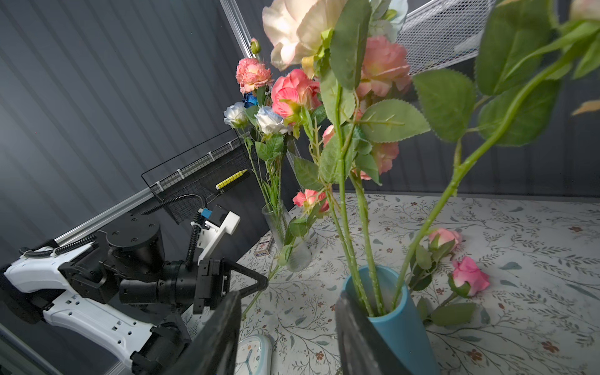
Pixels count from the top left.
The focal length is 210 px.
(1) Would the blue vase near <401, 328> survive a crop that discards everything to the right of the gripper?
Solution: no
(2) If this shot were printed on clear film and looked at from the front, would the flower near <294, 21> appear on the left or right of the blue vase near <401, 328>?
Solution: left
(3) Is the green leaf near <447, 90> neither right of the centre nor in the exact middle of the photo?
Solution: no
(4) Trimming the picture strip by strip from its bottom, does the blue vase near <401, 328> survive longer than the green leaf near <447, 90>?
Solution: no
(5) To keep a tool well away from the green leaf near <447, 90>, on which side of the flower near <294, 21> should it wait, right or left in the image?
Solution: left
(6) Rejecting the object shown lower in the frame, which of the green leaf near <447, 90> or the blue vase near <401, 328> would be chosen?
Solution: the green leaf
